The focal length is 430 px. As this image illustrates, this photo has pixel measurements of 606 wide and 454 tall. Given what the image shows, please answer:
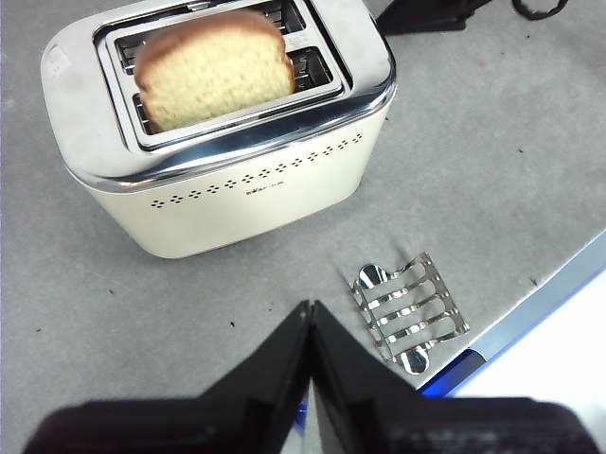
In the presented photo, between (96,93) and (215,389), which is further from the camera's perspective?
(96,93)

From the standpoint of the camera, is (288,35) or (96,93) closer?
(96,93)

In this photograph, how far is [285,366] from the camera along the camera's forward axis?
0.294 feet

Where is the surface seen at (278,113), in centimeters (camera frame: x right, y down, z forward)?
(-2.2, -8.0, 30.2)

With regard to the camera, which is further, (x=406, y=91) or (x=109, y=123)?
(x=406, y=91)

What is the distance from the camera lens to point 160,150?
0.285m

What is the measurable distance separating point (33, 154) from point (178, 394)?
1.018 ft

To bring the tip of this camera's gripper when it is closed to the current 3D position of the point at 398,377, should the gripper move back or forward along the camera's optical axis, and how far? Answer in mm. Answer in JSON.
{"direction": "back", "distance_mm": 46}

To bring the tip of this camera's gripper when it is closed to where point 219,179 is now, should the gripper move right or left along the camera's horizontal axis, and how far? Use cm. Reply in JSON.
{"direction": "left", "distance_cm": 6.5}

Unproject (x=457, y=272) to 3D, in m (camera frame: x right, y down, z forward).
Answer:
(0.158, 0.049, 0.462)

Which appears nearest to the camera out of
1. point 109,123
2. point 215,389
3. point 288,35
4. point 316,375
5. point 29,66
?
point 215,389

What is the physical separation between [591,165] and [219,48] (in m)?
0.467

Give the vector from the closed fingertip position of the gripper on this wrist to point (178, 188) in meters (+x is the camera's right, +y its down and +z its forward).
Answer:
(-0.091, -0.054, 0.164)

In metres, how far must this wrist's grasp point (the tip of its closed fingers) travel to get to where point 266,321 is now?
0.308

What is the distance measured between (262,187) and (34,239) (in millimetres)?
270

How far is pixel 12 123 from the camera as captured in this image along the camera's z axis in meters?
0.492

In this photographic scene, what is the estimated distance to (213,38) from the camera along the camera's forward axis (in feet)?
0.924

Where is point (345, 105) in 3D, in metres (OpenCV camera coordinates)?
(0.025, -0.089, 0.311)

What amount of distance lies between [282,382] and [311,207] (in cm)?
35.5

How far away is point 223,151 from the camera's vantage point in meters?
0.290

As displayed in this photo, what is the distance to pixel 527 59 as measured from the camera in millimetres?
577

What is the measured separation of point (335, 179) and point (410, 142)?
0.165 meters

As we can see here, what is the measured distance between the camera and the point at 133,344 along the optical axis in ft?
1.358

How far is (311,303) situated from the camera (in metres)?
0.440

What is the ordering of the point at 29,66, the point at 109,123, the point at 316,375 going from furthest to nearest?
1. the point at 29,66
2. the point at 109,123
3. the point at 316,375

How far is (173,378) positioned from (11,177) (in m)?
0.285

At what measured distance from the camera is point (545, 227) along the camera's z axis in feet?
1.604
